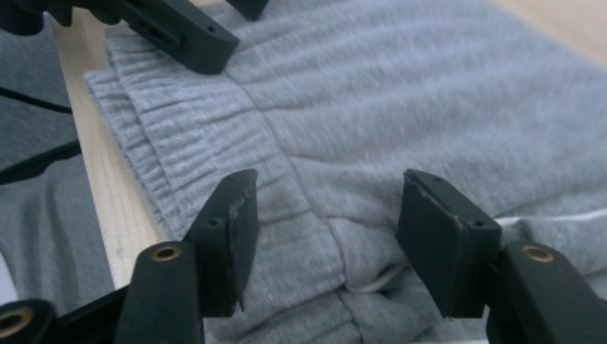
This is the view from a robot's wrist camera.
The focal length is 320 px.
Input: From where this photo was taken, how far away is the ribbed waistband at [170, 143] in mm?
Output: Roughly 120 mm.
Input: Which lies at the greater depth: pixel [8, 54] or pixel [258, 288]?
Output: My answer is pixel [8, 54].
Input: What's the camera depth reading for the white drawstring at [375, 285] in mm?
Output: Somewhere near 95 mm.
